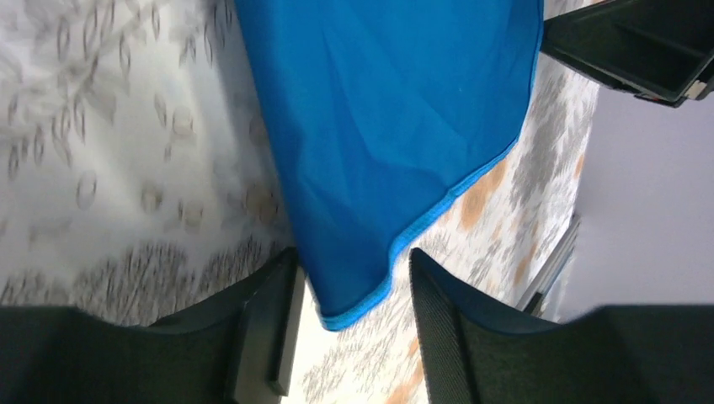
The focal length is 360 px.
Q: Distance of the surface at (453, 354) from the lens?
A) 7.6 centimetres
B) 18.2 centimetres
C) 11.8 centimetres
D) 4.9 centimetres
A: A
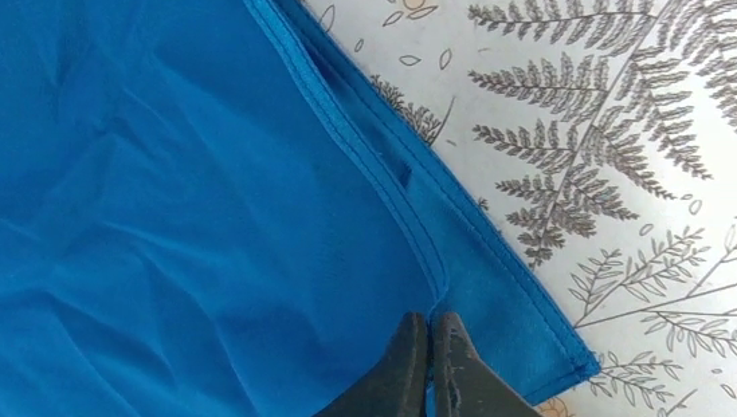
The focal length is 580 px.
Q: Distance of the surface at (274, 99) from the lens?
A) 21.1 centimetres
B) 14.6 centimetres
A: A
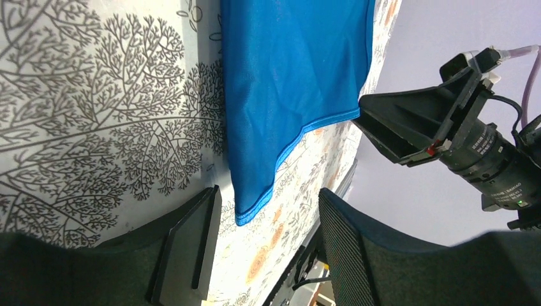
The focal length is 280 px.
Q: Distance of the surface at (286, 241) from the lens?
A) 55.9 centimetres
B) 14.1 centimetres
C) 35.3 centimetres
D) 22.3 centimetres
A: C
